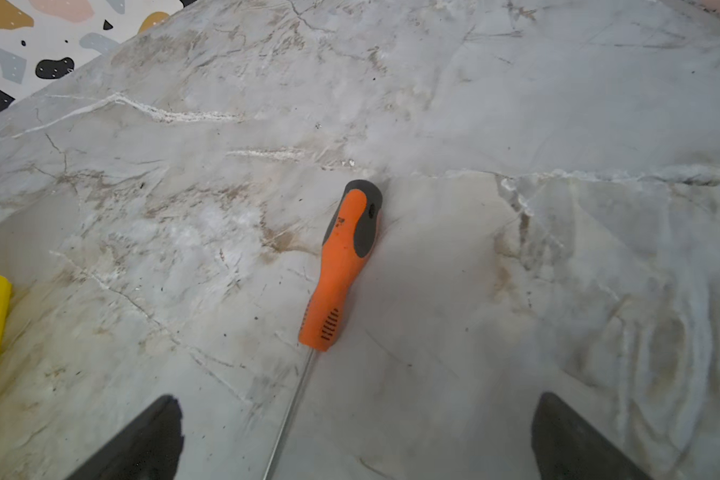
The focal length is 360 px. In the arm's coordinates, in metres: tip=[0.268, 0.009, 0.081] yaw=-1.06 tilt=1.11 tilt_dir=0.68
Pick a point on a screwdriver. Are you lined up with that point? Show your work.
Screwdriver: pixel (344, 267)
Spot straight below the gripper: (407, 435)
Offset right in the picture ≈ -0.021 m
Offset up in the picture ≈ 0.065 m
Picture right, in the arm's axes = (cos(yaw), sin(yaw)) = (cos(-1.06), sin(-1.06)) = (0.489, -0.872)
Picture up, in the arm's axes = (-sin(yaw), cos(yaw)) = (0.872, 0.489)
Move = offset right × picture right + offset up × picture up = -0.021 × (0.489, -0.872) + 0.065 × (0.872, 0.489) = (0.046, 0.050) m
Goal = tip + move = (0.268, 0.009) + (0.046, 0.050) = (0.314, 0.059) m
Length of the move = √(0.046² + 0.050²) = 0.068 m
Lined up (within 0.02 m)? 0.068 ≥ 0.02, so no
